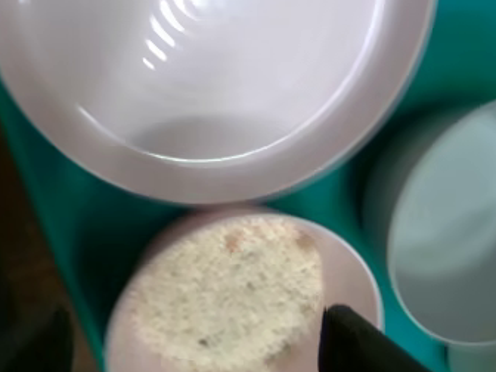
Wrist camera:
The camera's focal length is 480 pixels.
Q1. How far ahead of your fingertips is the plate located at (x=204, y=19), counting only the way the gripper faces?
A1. around 0.141 meters

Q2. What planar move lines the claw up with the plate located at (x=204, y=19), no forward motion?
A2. 0.003 meters to the right, 0.033 meters up

